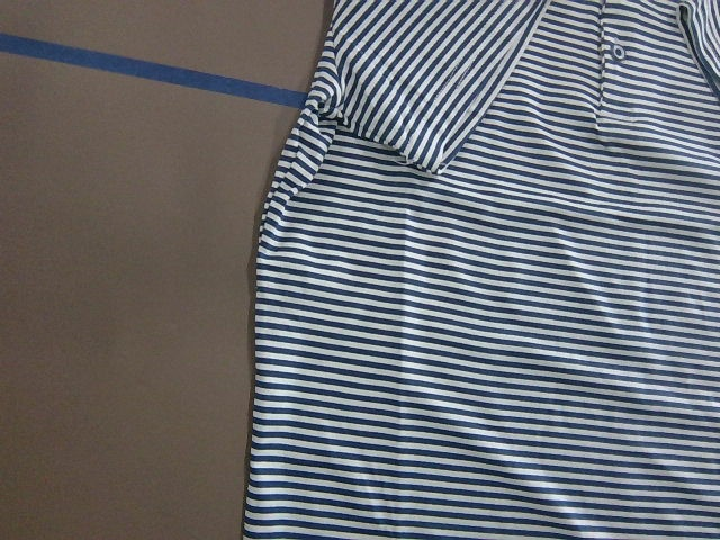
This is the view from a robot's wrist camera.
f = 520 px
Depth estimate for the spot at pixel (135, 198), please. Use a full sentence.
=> The distance from the camera to the spot at pixel (135, 198) comes out to 0.281m.
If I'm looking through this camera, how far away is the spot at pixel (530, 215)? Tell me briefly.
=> The depth of the spot at pixel (530, 215) is 0.318m.
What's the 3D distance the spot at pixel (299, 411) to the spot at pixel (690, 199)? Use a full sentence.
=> The direct distance between the spot at pixel (299, 411) and the spot at pixel (690, 199) works out to 0.282m.
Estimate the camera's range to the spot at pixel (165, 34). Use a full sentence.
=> The distance from the camera to the spot at pixel (165, 34) is 0.295m.
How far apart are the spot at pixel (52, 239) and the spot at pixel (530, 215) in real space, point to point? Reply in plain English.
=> Straight-line distance, the spot at pixel (52, 239) to the spot at pixel (530, 215): 0.268m.
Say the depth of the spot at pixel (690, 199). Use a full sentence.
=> In camera coordinates, the spot at pixel (690, 199) has a depth of 0.340m.
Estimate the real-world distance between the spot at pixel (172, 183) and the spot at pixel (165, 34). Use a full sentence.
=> Taking depth into account, the spot at pixel (172, 183) and the spot at pixel (165, 34) are 0.087m apart.
